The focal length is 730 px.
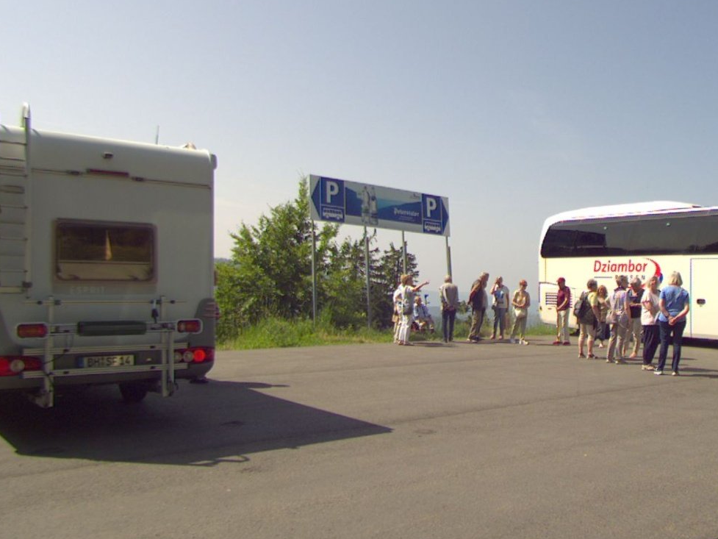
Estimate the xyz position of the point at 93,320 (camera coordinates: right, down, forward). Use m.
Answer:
(-2.45, 0.46, 7.16)

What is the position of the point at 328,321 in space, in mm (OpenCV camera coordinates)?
(-895, 1529, 22489)

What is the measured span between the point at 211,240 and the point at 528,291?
11445mm

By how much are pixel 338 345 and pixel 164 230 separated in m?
9.33

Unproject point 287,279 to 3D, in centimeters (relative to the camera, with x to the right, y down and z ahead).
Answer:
(-208, 29, 2223)

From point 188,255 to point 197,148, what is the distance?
1137 mm

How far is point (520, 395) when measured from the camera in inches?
377

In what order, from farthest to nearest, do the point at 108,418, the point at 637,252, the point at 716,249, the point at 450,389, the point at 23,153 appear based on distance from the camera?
the point at 637,252, the point at 716,249, the point at 450,389, the point at 108,418, the point at 23,153

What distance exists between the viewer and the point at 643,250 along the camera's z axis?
18.3 m

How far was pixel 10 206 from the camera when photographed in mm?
7136

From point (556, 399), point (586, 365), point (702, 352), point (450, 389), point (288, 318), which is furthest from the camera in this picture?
point (288, 318)

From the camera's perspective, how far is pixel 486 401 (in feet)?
29.7

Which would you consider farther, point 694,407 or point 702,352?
point 702,352

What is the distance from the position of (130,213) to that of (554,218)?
1584cm

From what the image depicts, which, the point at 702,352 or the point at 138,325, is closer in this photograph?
the point at 138,325

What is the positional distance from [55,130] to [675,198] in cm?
1560

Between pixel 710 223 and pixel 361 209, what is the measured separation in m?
9.60

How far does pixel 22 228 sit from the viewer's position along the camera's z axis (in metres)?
7.17

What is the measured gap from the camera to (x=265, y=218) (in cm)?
2199

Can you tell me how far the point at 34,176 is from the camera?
7.25 m

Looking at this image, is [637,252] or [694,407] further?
[637,252]

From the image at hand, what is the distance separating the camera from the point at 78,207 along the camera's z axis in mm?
7451

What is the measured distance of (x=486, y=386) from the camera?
34.2 ft
